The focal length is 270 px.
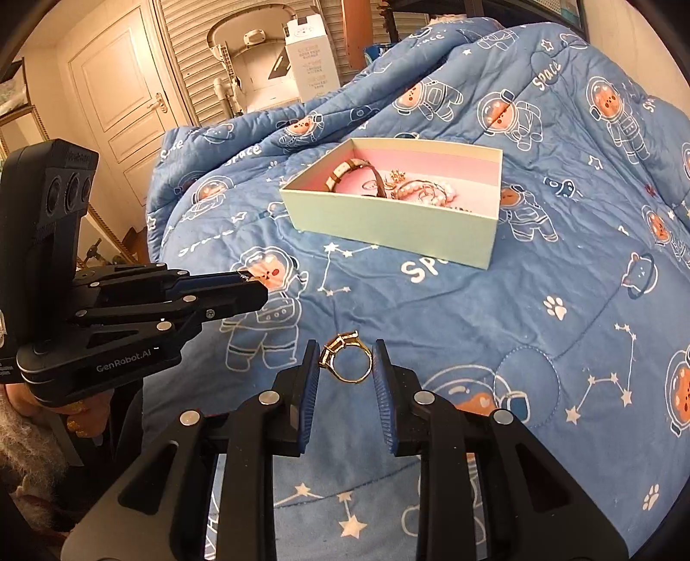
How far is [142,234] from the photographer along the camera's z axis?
74.71 inches

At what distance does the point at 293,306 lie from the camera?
197 millimetres

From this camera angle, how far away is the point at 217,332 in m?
0.19

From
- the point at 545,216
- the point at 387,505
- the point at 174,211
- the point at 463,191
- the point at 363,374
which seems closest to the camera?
the point at 387,505

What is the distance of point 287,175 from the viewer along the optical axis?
36.6cm

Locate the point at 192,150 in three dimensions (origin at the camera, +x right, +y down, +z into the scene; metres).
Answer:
(-0.271, -0.228, 0.376)

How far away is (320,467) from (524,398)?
125 millimetres

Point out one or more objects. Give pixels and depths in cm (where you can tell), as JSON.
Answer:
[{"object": "gold ring", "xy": [347, 360]}, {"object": "box", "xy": [388, 225], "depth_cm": 20.9}]

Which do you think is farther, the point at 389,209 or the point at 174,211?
the point at 174,211

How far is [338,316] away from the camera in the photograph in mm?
184

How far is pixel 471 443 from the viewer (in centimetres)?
6.3

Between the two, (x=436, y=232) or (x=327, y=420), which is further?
(x=436, y=232)

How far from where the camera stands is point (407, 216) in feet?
0.63

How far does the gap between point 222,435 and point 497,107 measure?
1.481 feet

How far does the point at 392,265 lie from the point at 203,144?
404 mm

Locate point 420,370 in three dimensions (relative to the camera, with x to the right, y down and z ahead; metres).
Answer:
(0.046, 0.055, 0.148)

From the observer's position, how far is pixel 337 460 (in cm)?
11.9

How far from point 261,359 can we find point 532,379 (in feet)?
0.59
